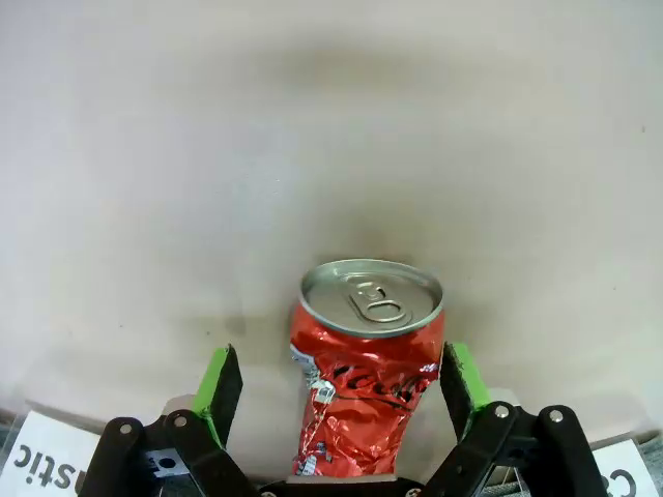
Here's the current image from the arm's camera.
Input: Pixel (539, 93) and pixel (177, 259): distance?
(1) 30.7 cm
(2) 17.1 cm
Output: (2) 17.1 cm
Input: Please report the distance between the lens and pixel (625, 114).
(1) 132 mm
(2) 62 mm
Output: (1) 132 mm
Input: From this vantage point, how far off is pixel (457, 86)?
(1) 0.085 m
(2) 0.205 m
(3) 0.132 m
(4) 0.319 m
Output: (3) 0.132 m
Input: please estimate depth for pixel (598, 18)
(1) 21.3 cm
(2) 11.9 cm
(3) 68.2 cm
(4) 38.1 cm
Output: (2) 11.9 cm
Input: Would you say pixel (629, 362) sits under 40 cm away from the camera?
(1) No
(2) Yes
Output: (2) Yes
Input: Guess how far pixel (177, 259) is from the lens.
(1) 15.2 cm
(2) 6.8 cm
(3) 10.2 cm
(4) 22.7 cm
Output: (1) 15.2 cm
